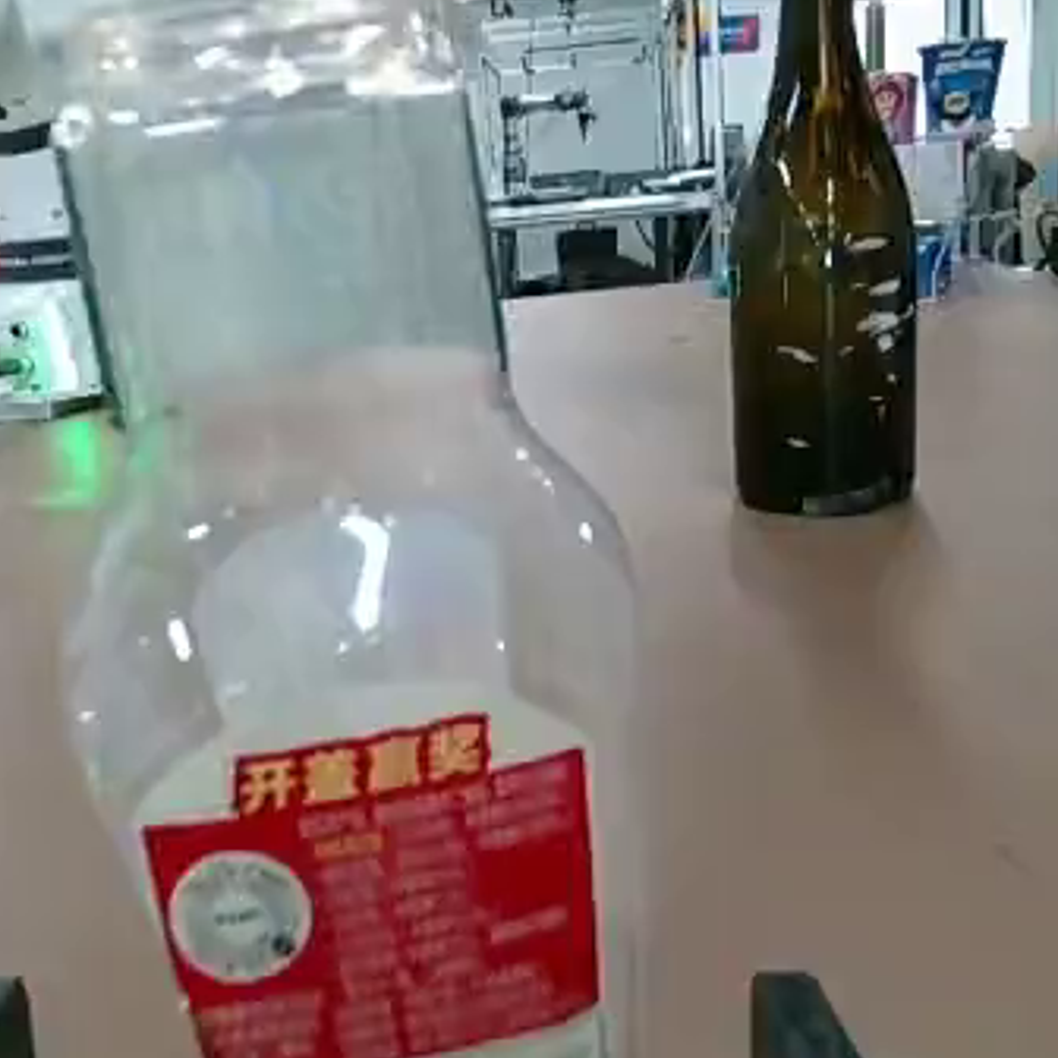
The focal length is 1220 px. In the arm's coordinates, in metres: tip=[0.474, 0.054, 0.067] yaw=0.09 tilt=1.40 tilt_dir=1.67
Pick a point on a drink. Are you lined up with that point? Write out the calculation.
Drink: pixel (357, 738)
Where the gripper would land if lowered straight down: below the picture
Offset right in the picture ≈ 0.003 m
Offset up in the picture ≈ -0.035 m (measured parallel to the ground, though from here the point appears above the landing spot)
Picture right, in the arm's axes = (cos(yaw), sin(yaw)) = (cos(0.09), sin(0.09)) = (0.996, 0.090)
Picture up, in the arm's axes = (-sin(yaw), cos(yaw)) = (-0.090, 0.996)
Move = offset right × picture right + offset up × picture up = 0.003 × (0.996, 0.090) + (-0.035) × (-0.090, 0.996) = (0.006, -0.035) m
Goal = tip + move = (0.474, 0.054) + (0.006, -0.035) = (0.480, 0.019) m
Length of the move = √(0.006² + (-0.035)²) = 0.036 m
Lined up (within 0.02 m)? 0.036 ≥ 0.02, so no
